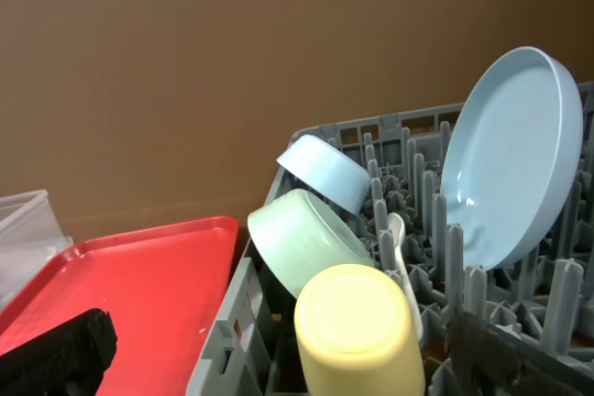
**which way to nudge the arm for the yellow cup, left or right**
Right

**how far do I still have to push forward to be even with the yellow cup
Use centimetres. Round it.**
5 centimeters

